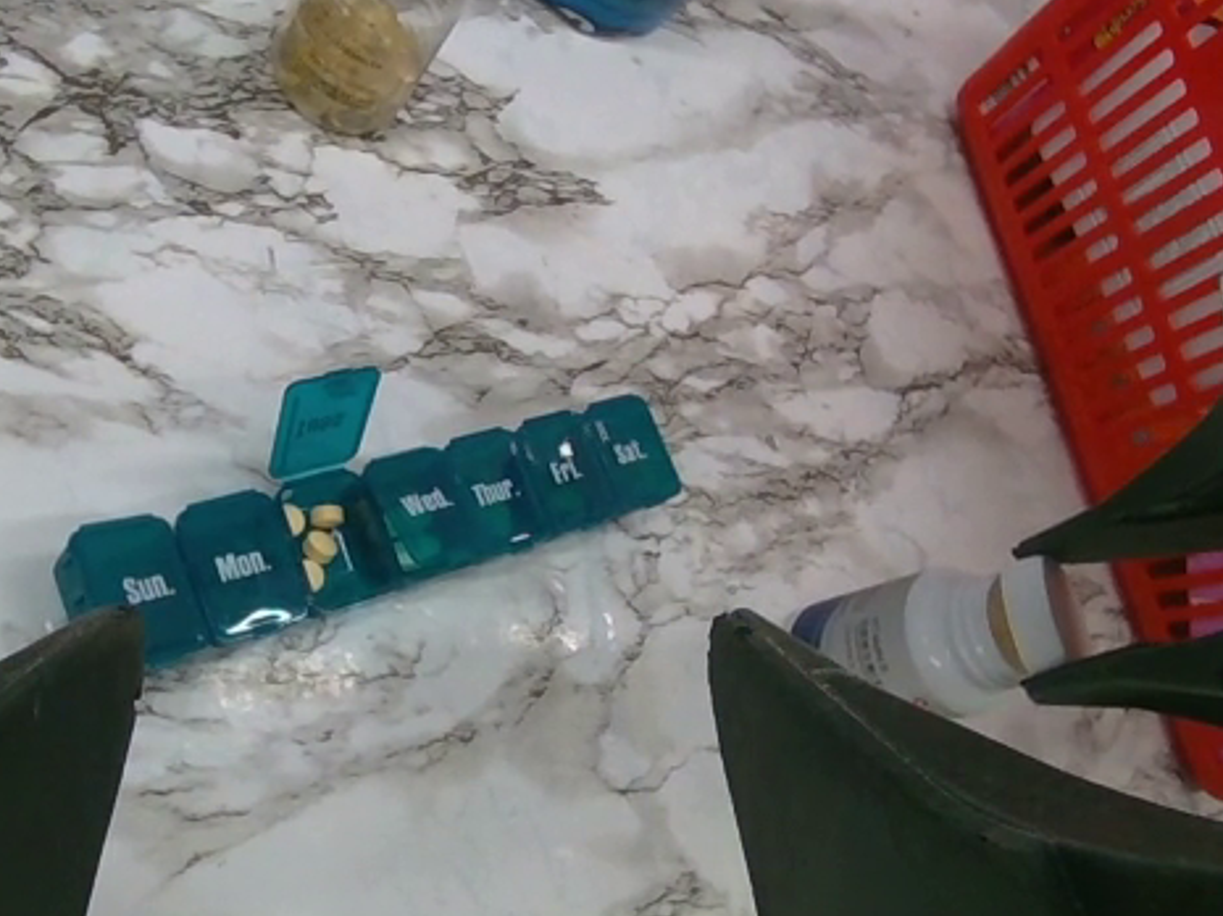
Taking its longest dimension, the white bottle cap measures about 3.2 centimetres.
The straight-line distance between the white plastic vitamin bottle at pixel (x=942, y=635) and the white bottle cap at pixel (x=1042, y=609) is 3.0 centimetres.
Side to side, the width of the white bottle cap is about 2.0 centimetres.
